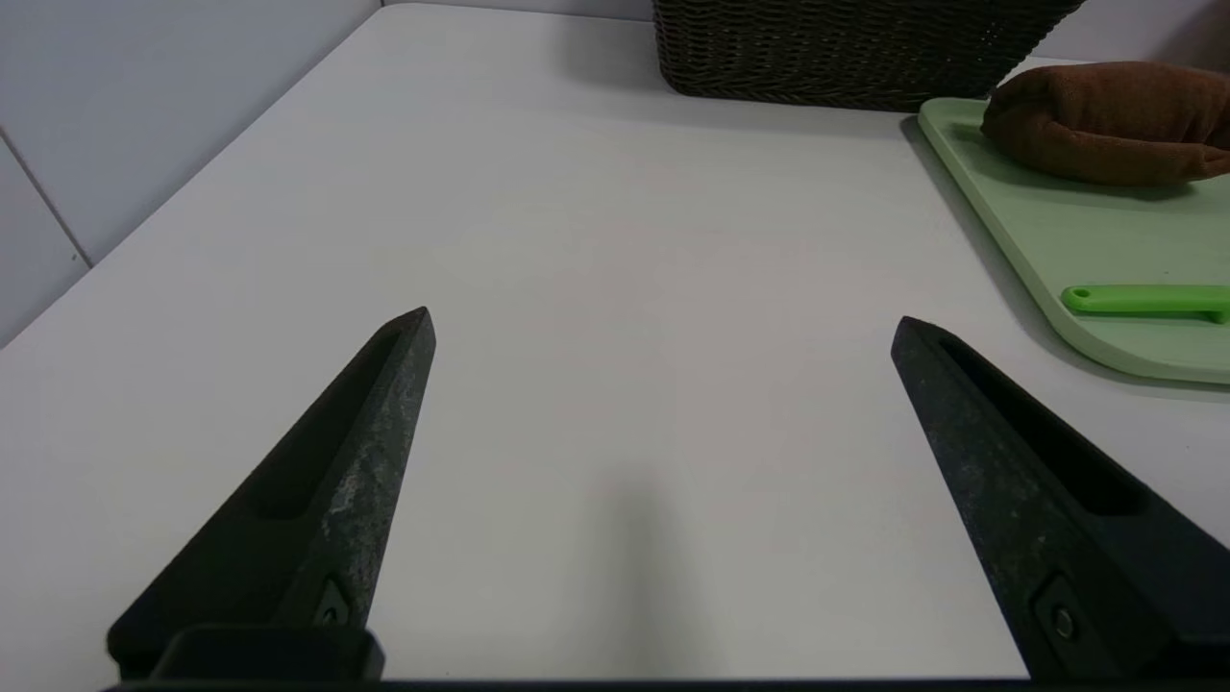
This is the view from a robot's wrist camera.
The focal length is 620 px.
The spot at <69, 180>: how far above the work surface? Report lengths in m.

0.031

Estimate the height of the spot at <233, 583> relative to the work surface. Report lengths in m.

0.110

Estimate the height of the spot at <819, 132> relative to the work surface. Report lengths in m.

0.000

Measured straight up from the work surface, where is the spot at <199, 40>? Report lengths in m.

0.051

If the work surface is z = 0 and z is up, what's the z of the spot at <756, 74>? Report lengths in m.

0.021

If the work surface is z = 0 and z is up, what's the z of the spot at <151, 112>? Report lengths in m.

0.034

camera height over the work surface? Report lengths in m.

0.175

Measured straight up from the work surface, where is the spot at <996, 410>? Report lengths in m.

0.107

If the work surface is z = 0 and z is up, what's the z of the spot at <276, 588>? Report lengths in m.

0.111

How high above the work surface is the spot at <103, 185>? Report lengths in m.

0.021

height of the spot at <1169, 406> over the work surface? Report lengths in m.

0.000

